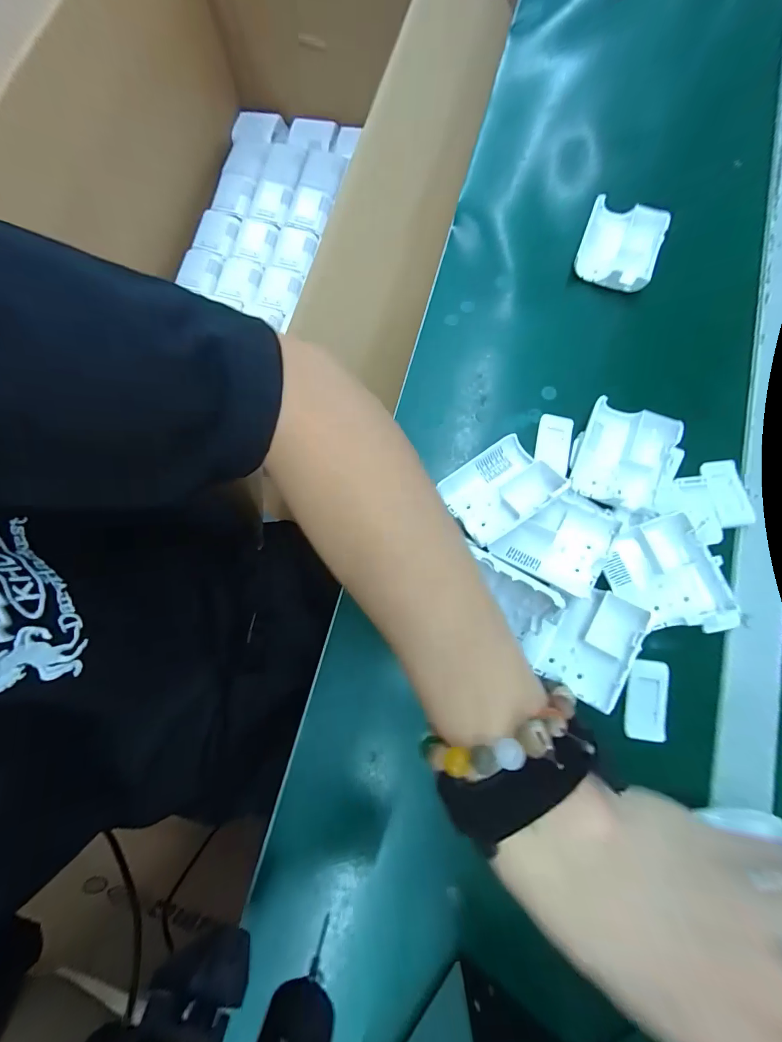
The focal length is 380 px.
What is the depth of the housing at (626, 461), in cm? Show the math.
Edges: (646, 410), (614, 506)
Real span ≈ 8.3 cm
Span in the image = √((646 − 614)² + (506 − 410)²) = 101 px
Depth = focal length × real span ÷ span in the image = 380 × 8.3 ÷ 101 = 31.2 cm
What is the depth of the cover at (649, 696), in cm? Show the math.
Edges: (648, 660), (644, 742)
Real span ≈ 6.0 cm
Span in the image = √((648 − 644)² + (742 − 660)²) = 82 px
Depth = focal length × real span ÷ span in the image = 380 × 6.0 ÷ 82 = 27.8 cm
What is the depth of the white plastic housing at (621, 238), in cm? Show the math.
Edges: (638, 204), (609, 290)
Real span ≈ 8.5 cm
Span in the image = √((638 − 609)² + (290 − 204)²) = 91 px
Depth = focal length × real span ÷ span in the image = 380 × 8.5 ÷ 91 = 35.5 cm
